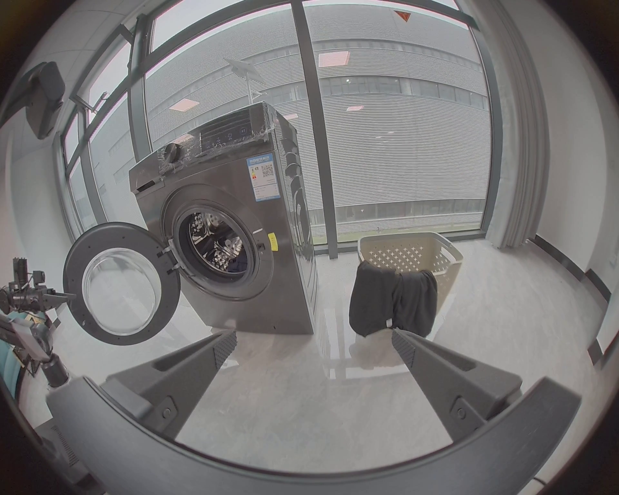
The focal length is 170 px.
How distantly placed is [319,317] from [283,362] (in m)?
0.27

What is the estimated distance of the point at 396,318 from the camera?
512mm

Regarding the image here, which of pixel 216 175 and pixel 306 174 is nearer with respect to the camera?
pixel 216 175

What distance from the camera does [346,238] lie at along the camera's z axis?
4.274 ft

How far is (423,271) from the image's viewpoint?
474 millimetres

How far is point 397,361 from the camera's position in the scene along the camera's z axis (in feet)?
1.68

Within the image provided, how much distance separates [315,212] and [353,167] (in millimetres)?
413

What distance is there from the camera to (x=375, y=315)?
1.676ft

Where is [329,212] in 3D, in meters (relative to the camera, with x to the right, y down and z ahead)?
(0.127, -0.219, 1.061)

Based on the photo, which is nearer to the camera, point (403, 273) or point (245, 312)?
point (403, 273)

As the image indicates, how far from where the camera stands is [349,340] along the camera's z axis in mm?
638

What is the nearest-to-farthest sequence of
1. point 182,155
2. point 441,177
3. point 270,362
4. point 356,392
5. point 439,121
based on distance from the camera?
point 182,155 → point 356,392 → point 270,362 → point 439,121 → point 441,177

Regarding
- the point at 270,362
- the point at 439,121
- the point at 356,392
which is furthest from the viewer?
the point at 439,121

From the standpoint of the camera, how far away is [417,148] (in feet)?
3.07

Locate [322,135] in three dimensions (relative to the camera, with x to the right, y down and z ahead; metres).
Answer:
(0.073, -0.630, 0.841)

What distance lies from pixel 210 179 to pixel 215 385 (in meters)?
0.76

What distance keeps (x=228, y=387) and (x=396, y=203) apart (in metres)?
1.46

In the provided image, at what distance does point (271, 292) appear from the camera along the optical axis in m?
0.56

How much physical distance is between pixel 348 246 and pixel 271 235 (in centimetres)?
89.3

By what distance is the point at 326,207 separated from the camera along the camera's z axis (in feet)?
3.43

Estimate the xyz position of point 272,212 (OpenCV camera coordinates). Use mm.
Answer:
(-96, -88, 423)

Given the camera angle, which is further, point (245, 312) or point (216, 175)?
point (245, 312)

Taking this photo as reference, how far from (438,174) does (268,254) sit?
4.356 feet
